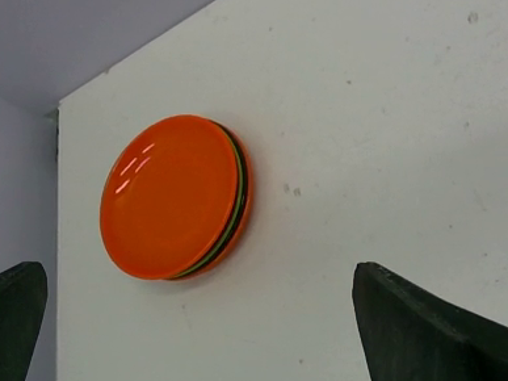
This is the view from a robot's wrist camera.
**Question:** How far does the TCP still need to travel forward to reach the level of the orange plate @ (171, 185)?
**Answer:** 9.3 in.

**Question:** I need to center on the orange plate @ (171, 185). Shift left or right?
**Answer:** Left.

